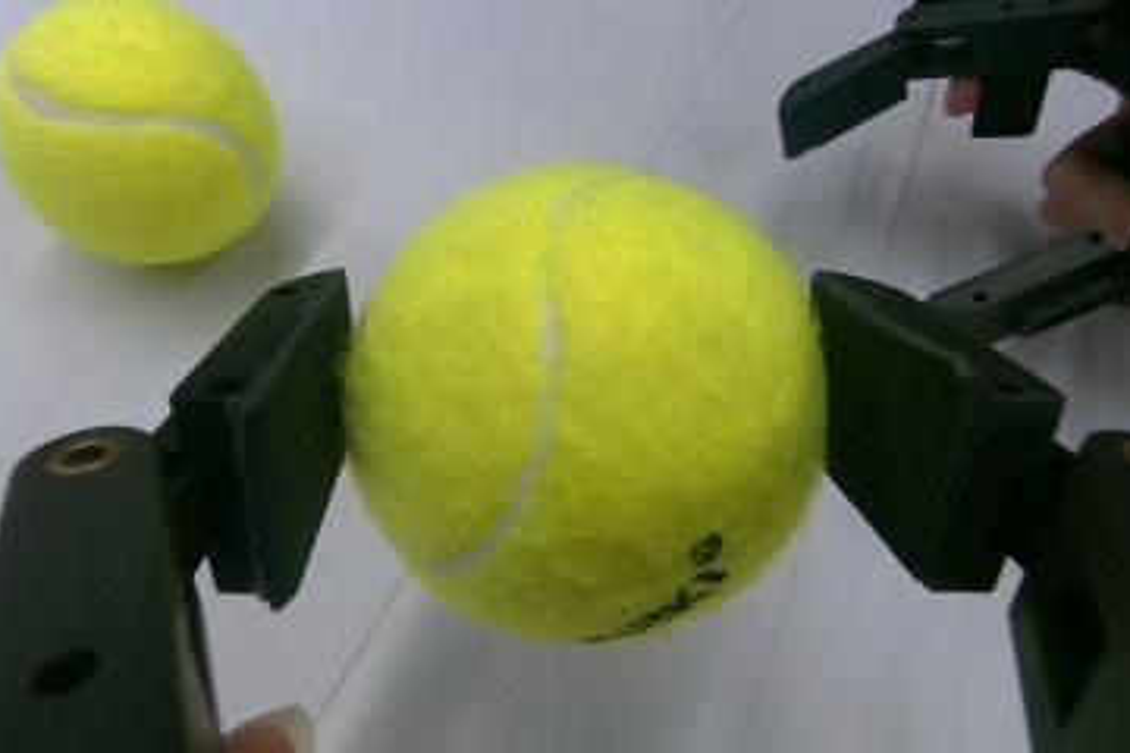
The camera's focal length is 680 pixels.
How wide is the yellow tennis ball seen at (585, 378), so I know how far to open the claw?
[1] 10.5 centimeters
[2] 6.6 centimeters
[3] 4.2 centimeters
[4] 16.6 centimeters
[2]
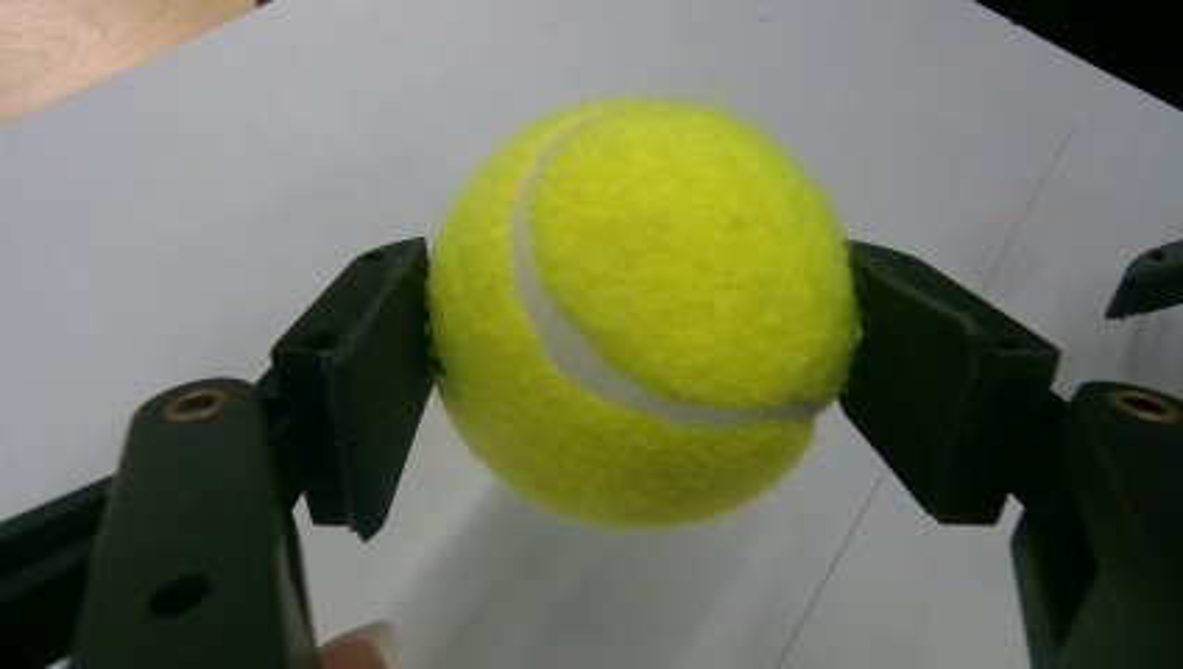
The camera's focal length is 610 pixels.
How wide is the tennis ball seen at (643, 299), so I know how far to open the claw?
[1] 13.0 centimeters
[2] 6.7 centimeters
[2]
